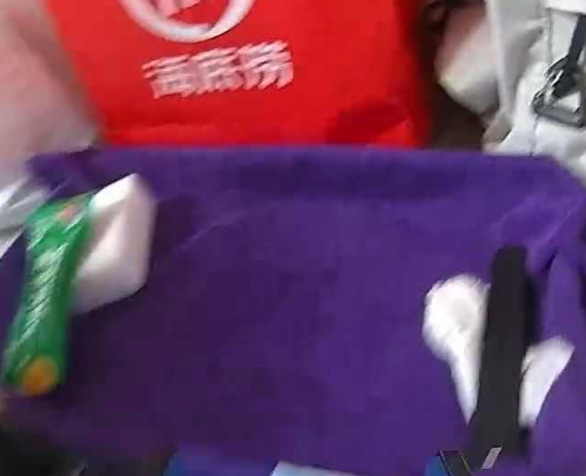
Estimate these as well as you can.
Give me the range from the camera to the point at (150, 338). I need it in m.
Somewhere near 0.293 metres.
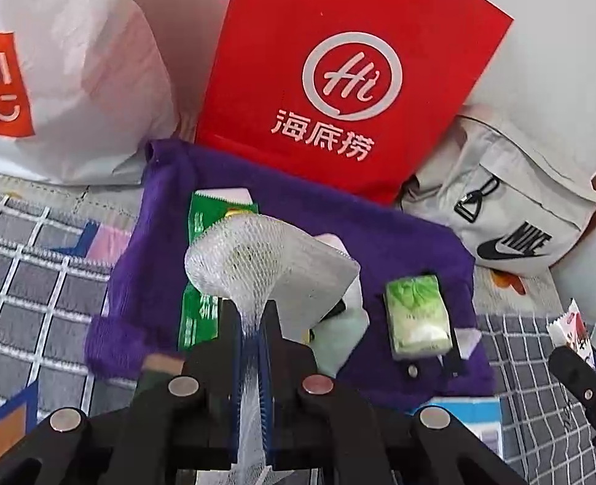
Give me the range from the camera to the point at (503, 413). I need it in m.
Somewhere near 0.350 metres.
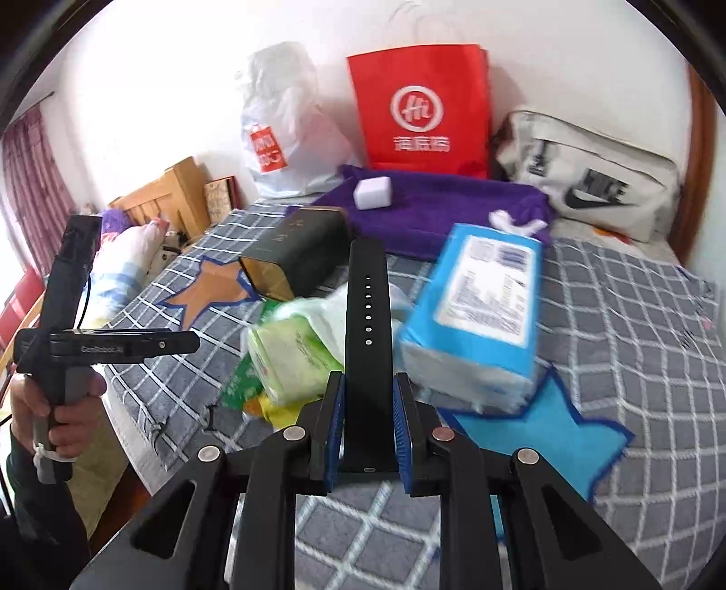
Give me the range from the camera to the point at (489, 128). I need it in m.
Somewhere near 0.364 metres.
